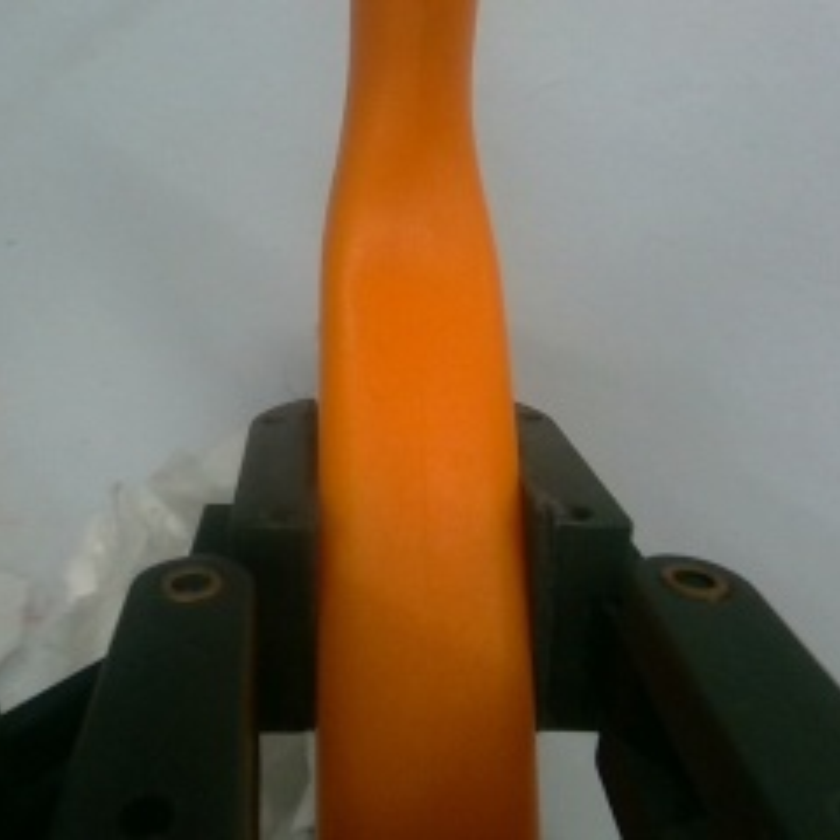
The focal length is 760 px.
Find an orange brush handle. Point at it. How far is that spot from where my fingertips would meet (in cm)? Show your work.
Where the fingertips would meet: at (387, 477), depth ≈ 11.2 cm
Orange brush handle: at (425, 624), depth ≈ 7.9 cm
Ahead = object depth − fingertip depth = 7.9 − 11.2 = -3.3 cm
Right of the fingertips ≈ 0.1 cm
Down from the fingertips ≈ 1.3 cm
Straight-line distance = √(ahead² + right² + down²) = √((-3.3)² + 0.1² + 1.3²) = 3.5 cm
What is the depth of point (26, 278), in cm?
21.1
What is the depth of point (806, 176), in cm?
18.8
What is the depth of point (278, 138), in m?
0.222
